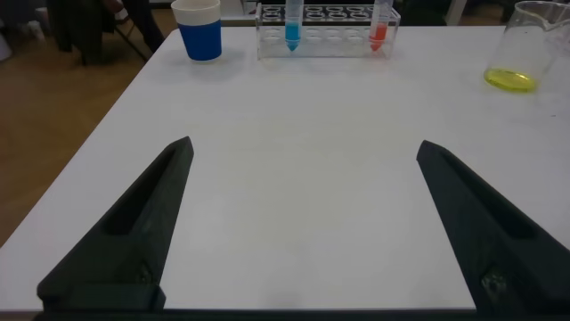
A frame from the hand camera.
Along the camera's viewing axis, the spot at pixel [73, 53] is 2238 mm out.
Depth-wise, of the spot at pixel [234, 12] and the spot at pixel [289, 77], the nearer is the spot at pixel [289, 77].
Out of the spot at pixel [325, 182] and the spot at pixel [52, 104], the one further from the camera is the spot at pixel [52, 104].
Along the camera's viewing axis, the spot at pixel [180, 292] is 224 mm out.
The range from the camera to the spot at pixel [424, 226] is 267 mm.
